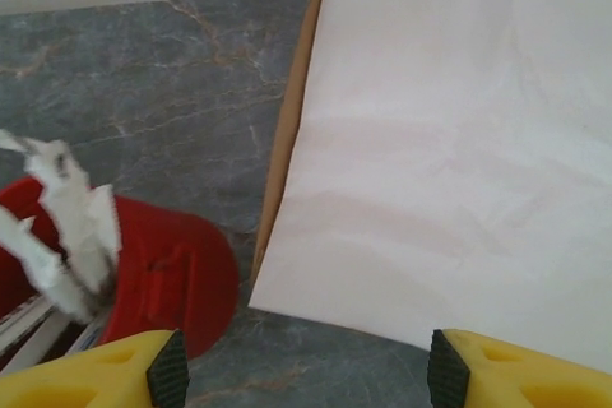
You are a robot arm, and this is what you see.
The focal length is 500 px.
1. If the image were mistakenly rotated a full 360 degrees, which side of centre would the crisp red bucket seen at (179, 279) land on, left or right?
left
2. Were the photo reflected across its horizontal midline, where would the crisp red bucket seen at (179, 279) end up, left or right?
left
